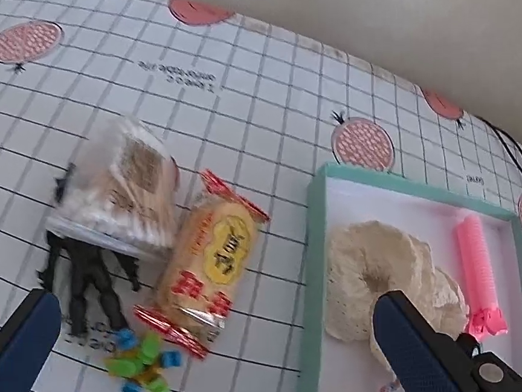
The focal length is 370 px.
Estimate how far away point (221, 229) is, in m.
0.212
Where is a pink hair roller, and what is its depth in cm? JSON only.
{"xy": [486, 319], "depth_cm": 21.6}
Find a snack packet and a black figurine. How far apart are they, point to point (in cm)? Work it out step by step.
Snack packet: at (217, 236), depth ≈ 20.9 cm
Black figurine: at (87, 261), depth ≈ 19.9 cm
Gap across the image ≈ 7.5 cm
Depth gap = 20.9 - 19.9 = 1.0 cm
Distance = √(gap across the image² + depth gap²) = √(7.5² + 1.0²) = 7.6 cm
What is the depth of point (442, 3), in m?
0.325
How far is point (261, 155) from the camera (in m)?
0.281
